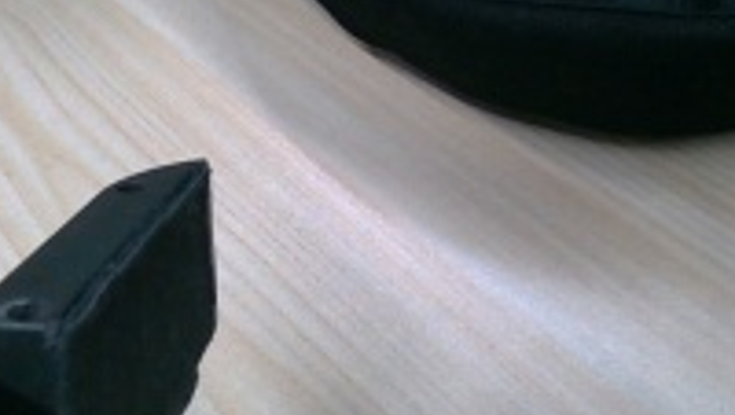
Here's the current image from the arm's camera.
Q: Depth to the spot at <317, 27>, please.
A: 186 mm
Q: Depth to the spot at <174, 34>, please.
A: 193 mm
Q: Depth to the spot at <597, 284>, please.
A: 137 mm
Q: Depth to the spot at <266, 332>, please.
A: 145 mm
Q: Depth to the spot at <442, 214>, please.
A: 151 mm
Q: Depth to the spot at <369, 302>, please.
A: 143 mm
